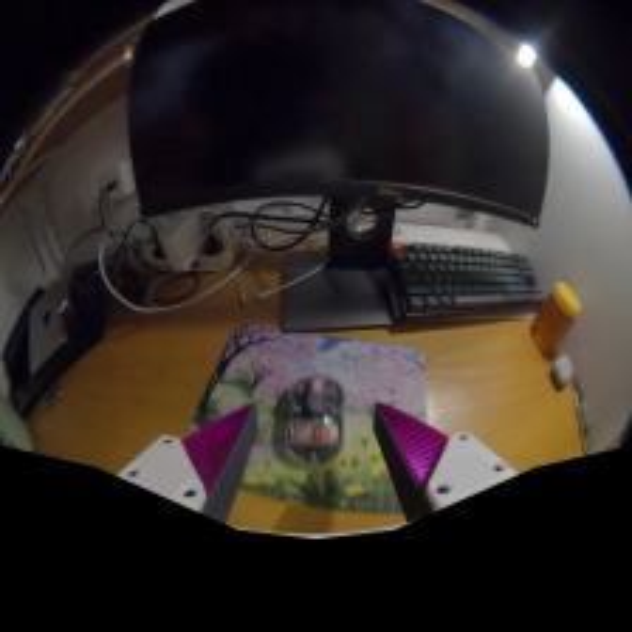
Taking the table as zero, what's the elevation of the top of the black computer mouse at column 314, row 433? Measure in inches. It reaches 1.6 in.
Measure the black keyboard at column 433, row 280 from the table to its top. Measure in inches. It's 2.9 in tall.
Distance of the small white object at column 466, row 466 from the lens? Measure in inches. Roughly 2.8 in.
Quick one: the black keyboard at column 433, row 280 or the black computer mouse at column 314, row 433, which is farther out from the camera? The more distant is the black keyboard.
